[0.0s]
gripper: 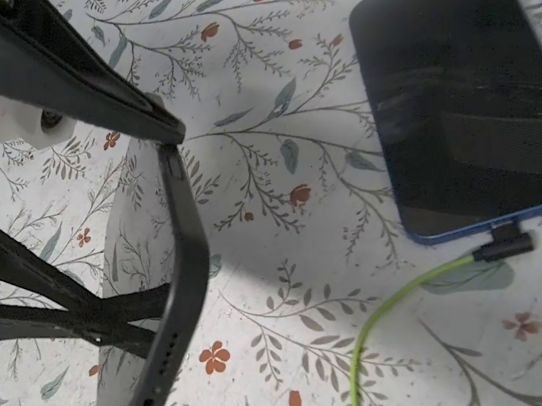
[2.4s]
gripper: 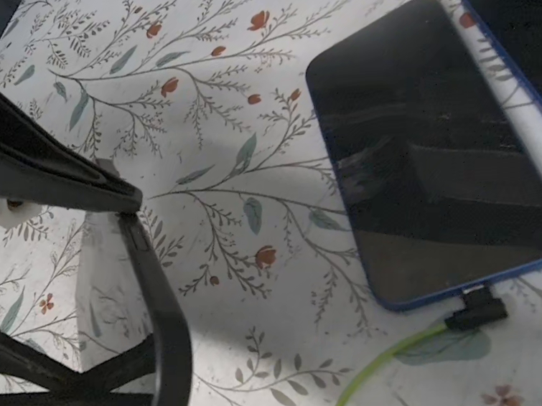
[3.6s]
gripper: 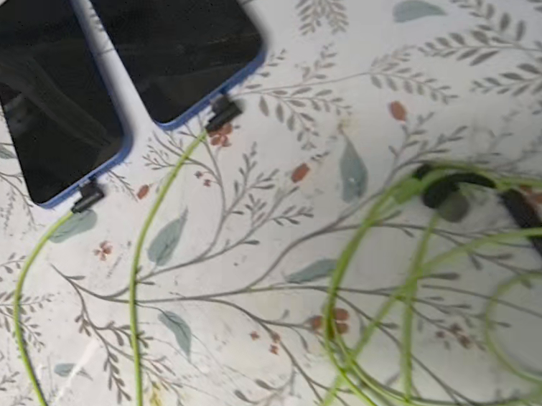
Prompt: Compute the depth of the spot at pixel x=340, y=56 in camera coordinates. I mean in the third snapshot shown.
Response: 26.0 cm

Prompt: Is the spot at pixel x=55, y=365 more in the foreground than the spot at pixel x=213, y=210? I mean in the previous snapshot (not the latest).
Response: Yes

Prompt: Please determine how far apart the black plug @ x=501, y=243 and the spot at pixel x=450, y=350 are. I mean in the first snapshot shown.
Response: 4.4 cm

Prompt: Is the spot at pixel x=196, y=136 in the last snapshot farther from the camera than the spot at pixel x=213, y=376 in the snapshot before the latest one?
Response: Yes

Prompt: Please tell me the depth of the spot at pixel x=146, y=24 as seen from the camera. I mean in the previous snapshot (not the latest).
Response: 41.3 cm

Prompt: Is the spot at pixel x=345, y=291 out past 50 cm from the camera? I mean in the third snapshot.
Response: No

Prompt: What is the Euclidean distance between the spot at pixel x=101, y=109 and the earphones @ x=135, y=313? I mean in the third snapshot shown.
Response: 11.4 cm

